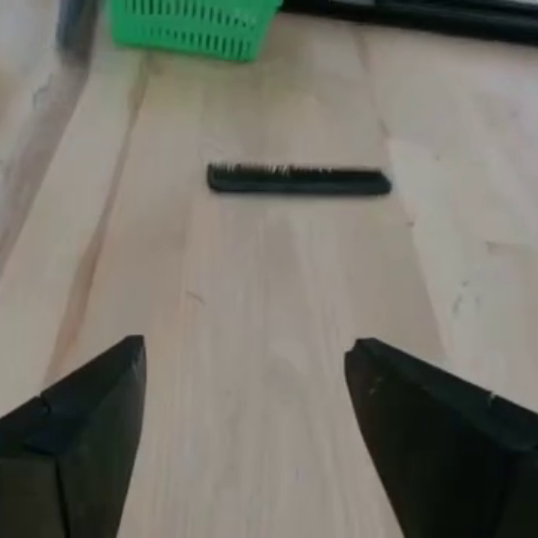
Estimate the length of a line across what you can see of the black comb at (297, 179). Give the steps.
Real size: about 12.6 cm
Endpoints: (208, 177), (390, 182)
Size in the image = sqrt((390 - 208)^2 + (182 - 177)^2) = 182 px
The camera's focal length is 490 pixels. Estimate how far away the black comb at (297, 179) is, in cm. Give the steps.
Distance = focal length * real size / size in the image = 490 * 12.6 / 182 = 33.9 cm
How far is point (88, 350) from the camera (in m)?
0.232
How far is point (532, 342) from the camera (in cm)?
26.0
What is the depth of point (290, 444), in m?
0.212
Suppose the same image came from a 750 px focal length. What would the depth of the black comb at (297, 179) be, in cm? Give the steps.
Distance = focal length * real size / size in the image = 750 * 12.6 / 182 = 51.9 cm
